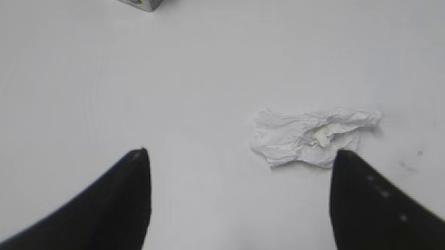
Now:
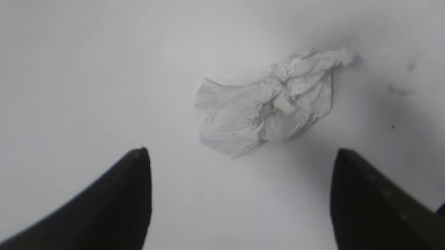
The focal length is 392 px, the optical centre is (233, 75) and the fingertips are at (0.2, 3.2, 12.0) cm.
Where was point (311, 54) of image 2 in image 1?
[351, 107]
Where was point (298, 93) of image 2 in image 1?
[336, 132]
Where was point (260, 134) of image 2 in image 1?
[297, 152]
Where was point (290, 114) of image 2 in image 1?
[325, 148]
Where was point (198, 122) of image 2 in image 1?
[251, 136]
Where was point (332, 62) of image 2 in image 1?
[366, 116]
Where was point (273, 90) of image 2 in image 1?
[318, 121]
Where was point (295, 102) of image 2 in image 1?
[331, 141]
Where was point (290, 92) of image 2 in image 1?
[328, 132]
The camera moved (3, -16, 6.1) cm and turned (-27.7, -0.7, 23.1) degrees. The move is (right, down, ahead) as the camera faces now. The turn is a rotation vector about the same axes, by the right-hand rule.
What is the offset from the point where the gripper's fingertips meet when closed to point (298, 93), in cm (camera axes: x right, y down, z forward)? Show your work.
Same point in image 1: (336, 132)
Lens distortion: small
Corrected for the turn = (336, 132) rotated by (27.7, 0.7, -23.1) degrees = (324, -110)
Disparity in y = -110 - 93 = -203 px
Pixels from centre = -110 - 75 = -185 px
Depth = (focal length × move down - pixels from centre × move ahead) / disparity = (392 × (-16) - (-185) × 6.1) / (-203) = (-6272 - (-1128.5)) / (-203) = -5143.5 / (-203) = 25.3 cm
Right of the camera = (x - centre x) × depth / focal length = (298 - 233) × 25.3 / 392 = 4.2 cm
Down from the camera = (y - centre y) × depth / focal length = (93 - 75) × 25.3 / 392 = 1.2 cm
Offset = (right, down, depth) - fingertips = (4.2, 1.2, 25.3) - (0.2, 3.2, 12.0) = (4.0, -2.0, 13.3) cm
If I closed now, would that point be between the fingertips? no
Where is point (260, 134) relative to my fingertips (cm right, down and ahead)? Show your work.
Same point in image 1: (297, 152)
Lens distortion: small
Corrected for the turn = (297, 152) rotated by (27.7, 0.7, -23.1) degrees = (291, -71)
Disparity in y = -71 - 134 = -205 px
Pixels from centre = -71 - 75 = -146 px
Depth = (focal length × move down - pixels from centre × move ahead) / disparity = (392 × (-16) - (-146) × 6.1) / (-205) = (-6272 - (-890.6)) / (-205) = -5381.4 / (-205) = 26.3 cm
Right of the camera = (x - centre x) × depth / focal length = (260 - 233) × 26.3 / 392 = 1.8 cm
Down from the camera = (y - centre y) × depth / focal length = (134 - 75) × 26.3 / 392 = 4.0 cm
Offset = (right, down, depth) - fingertips = (1.8, 4.0, 26.3) - (0.2, 3.2, 12.0) = (1.6, 0.8, 14.3) cm
If I closed now, would that point be between the fingertips? no
